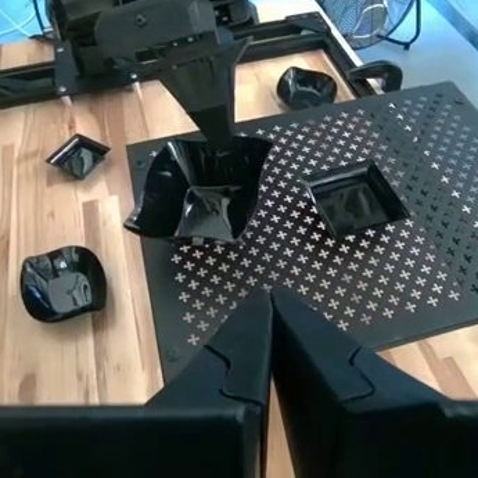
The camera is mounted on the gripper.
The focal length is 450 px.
The real width of the small black square plate located at (356, 200) is roughly 2 in.
The camera is separated from the small black square plate located at (356, 200) by 14 in.
